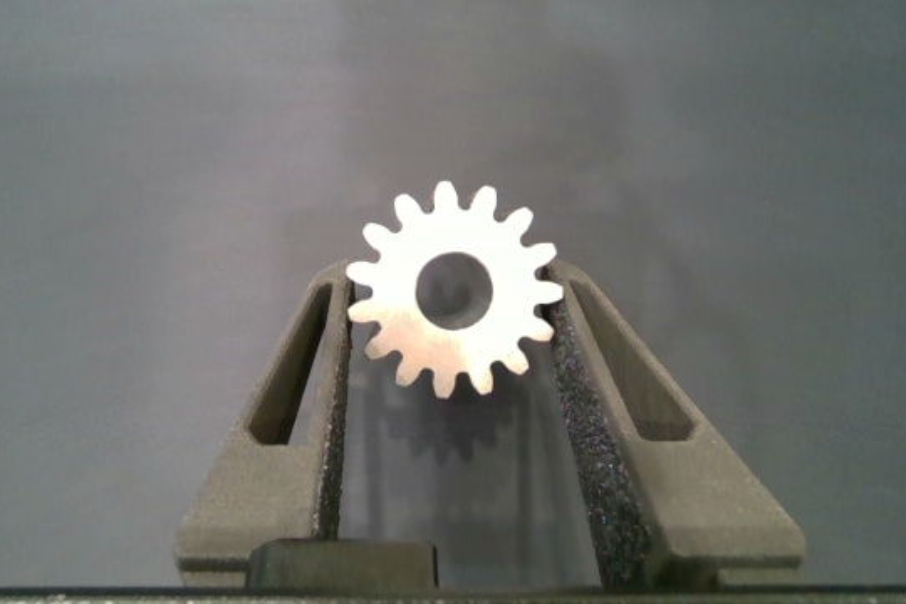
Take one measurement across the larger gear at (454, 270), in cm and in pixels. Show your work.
Real span ≈ 3.6 cm
Edge pixels: (451, 183), (459, 372)
Span in pixels = √((459 − 451)² + (372 − 183)²) = 189 px
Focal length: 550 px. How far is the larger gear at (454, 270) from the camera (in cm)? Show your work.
Distance = focal length × real span / span in pixels = 550 × 3.6 / 189 = 10.5 cm
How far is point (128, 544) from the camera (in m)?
0.168
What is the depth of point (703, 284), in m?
0.160
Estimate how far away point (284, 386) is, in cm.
8.8
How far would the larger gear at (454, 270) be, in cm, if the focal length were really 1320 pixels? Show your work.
Distance = focal length × real span / span in pixels = 1320 × 3.6 / 189 = 25.1 cm
